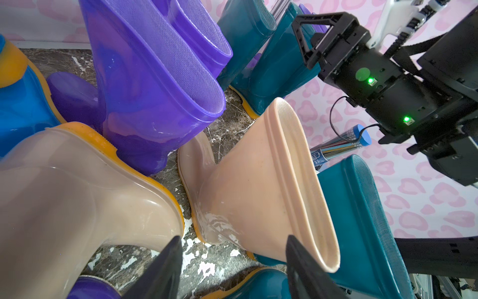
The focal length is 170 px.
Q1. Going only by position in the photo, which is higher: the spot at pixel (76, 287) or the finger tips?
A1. In the photo, the finger tips appear higher than the spot at pixel (76, 287).

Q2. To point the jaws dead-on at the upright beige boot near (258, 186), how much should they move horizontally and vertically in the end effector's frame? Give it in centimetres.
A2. In the gripper's frame, pointing the fingers straight at the upright beige boot near (258, 186) calls for a shift of 2.8 centimetres right and 3.2 centimetres down.

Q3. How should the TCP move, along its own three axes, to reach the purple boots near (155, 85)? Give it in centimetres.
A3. In the tool frame, the offset from the fingertips to the purple boots near (155, 85) is 6.8 centimetres left, 6.9 centimetres up and 9.0 centimetres forward.

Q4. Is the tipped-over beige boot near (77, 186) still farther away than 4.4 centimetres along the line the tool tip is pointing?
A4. yes

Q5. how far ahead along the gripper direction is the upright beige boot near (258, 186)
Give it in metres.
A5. Something like 0.088 metres.

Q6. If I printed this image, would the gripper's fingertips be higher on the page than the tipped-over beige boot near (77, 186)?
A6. No.

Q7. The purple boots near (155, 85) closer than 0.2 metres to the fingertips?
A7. yes

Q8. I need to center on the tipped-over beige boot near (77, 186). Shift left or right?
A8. For the tipped-over beige boot near (77, 186), it's left.

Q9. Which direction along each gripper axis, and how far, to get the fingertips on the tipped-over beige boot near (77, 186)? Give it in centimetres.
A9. It's 16.6 centimetres left, 2.5 centimetres down and 8.0 centimetres forward.

